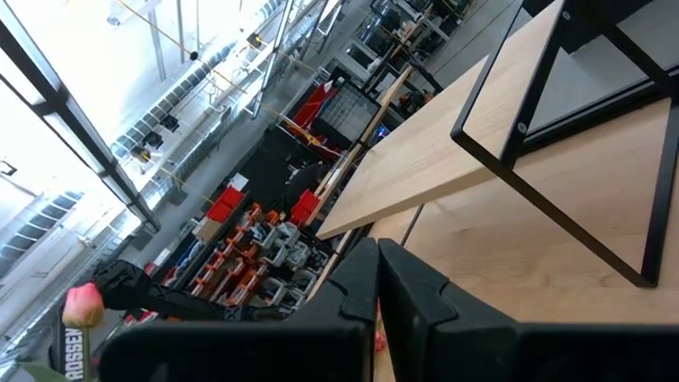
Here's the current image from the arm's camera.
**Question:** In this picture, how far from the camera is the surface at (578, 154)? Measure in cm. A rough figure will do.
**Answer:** It's 39 centimeters away.

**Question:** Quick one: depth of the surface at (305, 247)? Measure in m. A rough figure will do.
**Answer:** 2.34 meters from the camera.

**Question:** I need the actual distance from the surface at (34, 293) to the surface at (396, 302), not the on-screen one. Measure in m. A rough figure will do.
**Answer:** About 4.16 meters apart.

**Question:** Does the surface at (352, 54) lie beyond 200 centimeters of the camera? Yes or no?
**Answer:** yes

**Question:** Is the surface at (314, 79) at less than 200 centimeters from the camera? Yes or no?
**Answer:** no

